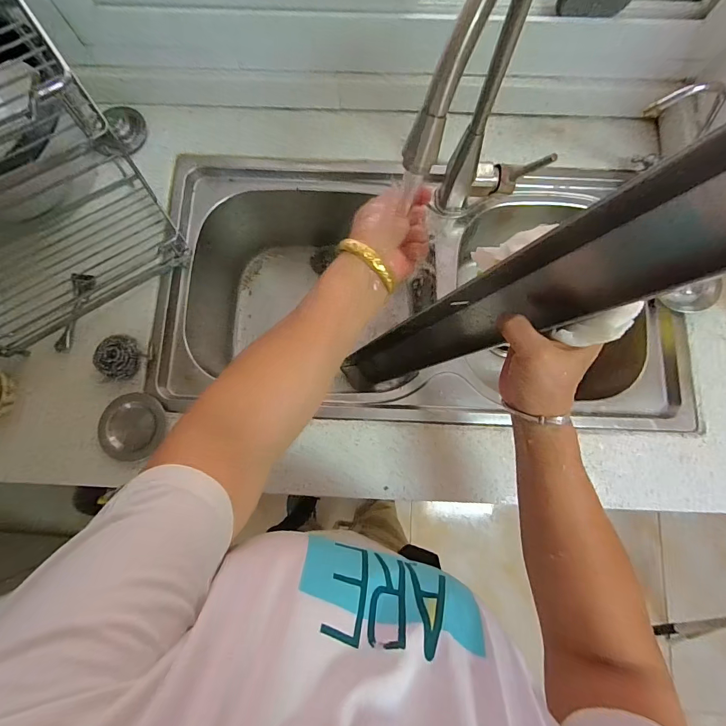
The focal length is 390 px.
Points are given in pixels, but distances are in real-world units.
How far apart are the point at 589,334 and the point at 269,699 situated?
292mm

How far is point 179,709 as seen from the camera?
0.524 feet

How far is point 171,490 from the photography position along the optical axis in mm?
229

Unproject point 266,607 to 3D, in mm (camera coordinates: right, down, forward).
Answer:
(-54, 137, 217)

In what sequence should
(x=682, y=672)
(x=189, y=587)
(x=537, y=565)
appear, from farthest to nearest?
1. (x=682, y=672)
2. (x=537, y=565)
3. (x=189, y=587)

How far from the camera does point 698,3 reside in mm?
492

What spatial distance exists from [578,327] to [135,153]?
667mm

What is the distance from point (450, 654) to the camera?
0.222m

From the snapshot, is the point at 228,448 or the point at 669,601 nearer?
the point at 228,448

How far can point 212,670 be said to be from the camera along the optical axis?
0.585 ft

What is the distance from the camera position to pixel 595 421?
1.708 feet

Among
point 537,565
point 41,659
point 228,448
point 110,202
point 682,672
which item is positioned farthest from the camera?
point 682,672

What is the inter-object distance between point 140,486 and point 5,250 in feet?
1.739

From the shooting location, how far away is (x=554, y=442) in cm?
30.8

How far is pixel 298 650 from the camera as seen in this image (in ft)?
0.671

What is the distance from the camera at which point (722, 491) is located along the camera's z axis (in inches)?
20.00

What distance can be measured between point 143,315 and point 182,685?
0.494m

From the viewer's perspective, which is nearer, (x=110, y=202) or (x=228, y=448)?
(x=228, y=448)

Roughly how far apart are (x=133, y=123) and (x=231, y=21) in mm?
207

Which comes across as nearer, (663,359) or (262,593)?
(262,593)

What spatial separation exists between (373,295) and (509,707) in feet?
0.962

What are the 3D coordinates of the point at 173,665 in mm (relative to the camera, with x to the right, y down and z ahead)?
(-84, 135, 172)

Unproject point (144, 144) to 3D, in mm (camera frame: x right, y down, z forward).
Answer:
(-340, -340, 601)
